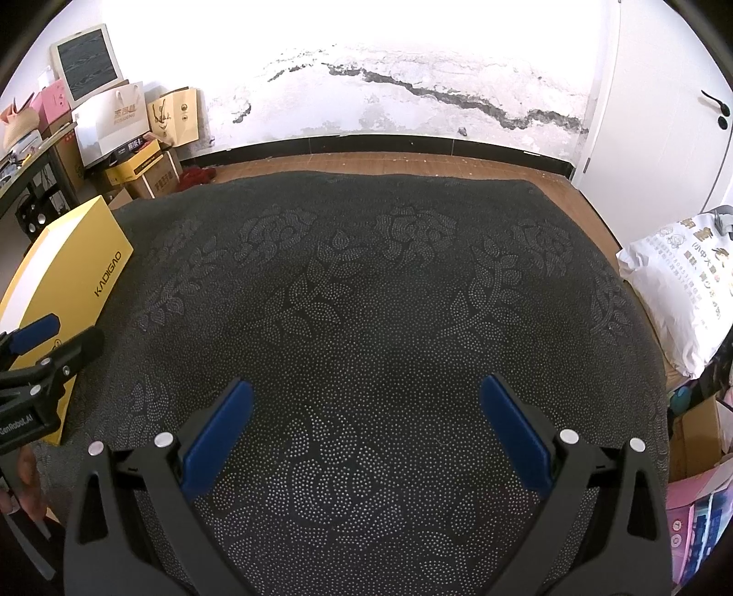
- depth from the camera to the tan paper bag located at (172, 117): 992 millimetres
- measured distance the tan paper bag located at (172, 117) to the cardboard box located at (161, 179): 360 millimetres
